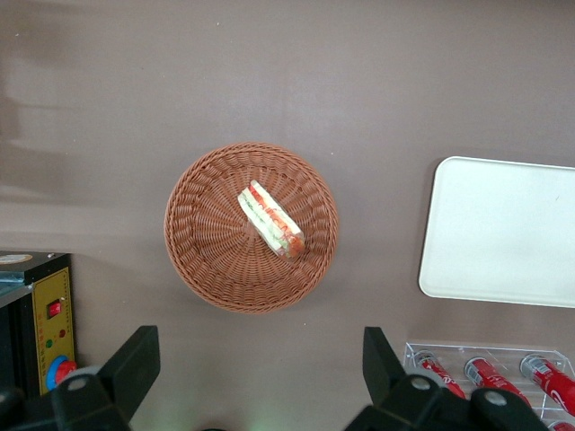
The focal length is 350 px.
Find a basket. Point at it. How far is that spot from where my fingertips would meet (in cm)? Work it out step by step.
Where the fingertips would meet: at (264, 331), depth ≈ 16.3 cm
Basket: at (193, 260), depth ≈ 61.8 cm
Ahead = object depth − fingertip depth = 61.8 − 16.3 = 45.5 cm
Right of the fingertips ≈ -15.9 cm
Down from the fingertips ≈ 2.0 cm
Straight-line distance = √(ahead² + right² + down²) = √(45.5² + (-15.9)² + 2.0²) = 48.2 cm
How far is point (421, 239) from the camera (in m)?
0.647
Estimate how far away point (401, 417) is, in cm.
8.6
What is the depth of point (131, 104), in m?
0.600
